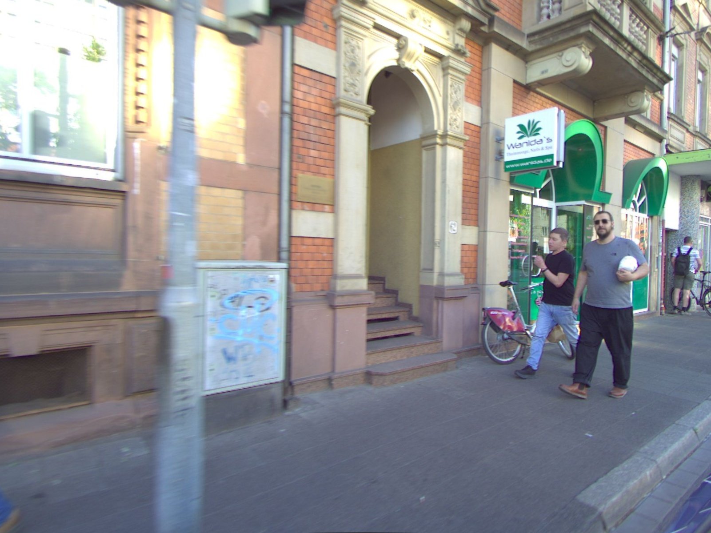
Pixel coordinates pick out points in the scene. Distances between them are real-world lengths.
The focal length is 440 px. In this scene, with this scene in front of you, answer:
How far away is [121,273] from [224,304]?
788 millimetres

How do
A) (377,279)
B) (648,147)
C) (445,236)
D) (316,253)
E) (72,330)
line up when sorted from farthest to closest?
(648,147)
(377,279)
(445,236)
(316,253)
(72,330)

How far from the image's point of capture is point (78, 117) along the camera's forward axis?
134 inches

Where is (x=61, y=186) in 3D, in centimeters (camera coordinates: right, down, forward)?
(-210, -55, 318)

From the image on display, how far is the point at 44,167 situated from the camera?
3.29 m

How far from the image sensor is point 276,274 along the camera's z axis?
12.2 ft

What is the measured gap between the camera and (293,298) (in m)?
4.27

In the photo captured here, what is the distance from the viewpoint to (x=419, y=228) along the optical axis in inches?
233

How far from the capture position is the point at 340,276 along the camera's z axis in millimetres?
4524

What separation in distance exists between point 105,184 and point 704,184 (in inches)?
603

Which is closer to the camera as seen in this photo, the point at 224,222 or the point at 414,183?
the point at 224,222

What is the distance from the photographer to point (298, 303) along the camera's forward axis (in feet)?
14.0

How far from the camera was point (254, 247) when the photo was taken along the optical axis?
403 centimetres

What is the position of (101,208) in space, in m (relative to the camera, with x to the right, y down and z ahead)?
(-1.93, -0.43, 3.39)

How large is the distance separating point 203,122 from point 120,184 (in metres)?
1.98

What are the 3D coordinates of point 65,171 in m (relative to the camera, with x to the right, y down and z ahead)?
(-2.18, -0.69, 3.36)

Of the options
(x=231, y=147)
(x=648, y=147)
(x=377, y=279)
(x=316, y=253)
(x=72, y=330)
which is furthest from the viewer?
(x=648, y=147)

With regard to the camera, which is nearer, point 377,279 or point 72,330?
point 72,330

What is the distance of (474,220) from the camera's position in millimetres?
6154

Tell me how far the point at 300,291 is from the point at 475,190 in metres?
3.11

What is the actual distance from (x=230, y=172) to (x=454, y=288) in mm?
3128

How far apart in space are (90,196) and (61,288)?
69 centimetres

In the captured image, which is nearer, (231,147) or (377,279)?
(231,147)
